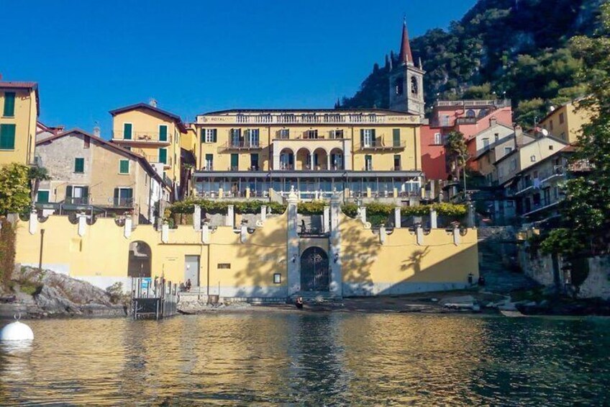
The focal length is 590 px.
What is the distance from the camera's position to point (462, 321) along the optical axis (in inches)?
1242

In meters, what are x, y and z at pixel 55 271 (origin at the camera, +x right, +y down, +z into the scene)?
(-18.28, 4.94, 43.03)

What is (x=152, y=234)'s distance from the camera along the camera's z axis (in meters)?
45.1

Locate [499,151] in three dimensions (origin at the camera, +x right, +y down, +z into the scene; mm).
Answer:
(23224, -6182, 70250)

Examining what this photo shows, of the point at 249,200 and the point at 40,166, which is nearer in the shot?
the point at 40,166

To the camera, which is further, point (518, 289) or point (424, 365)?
point (518, 289)

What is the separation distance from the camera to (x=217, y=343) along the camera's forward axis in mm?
23281

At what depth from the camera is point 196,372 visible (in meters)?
16.8

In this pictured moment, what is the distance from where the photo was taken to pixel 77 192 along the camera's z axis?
51.4m

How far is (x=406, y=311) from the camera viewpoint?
3831cm

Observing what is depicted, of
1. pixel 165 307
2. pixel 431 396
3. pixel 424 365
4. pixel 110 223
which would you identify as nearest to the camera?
pixel 431 396

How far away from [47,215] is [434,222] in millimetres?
31175

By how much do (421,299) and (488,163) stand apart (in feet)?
115

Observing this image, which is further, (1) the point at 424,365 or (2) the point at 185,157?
(2) the point at 185,157

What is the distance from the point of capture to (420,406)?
12719 millimetres

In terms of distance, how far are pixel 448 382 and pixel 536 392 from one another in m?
2.18

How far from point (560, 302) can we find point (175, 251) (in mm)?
27545

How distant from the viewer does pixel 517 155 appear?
205 feet

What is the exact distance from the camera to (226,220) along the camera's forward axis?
51.8 m

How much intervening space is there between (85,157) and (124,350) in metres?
34.8

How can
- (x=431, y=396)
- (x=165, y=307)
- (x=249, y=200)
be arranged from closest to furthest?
(x=431, y=396), (x=165, y=307), (x=249, y=200)

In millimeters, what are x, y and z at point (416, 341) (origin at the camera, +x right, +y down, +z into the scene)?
(4439, 5481, 23359)

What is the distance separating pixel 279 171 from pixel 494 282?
28.3 metres
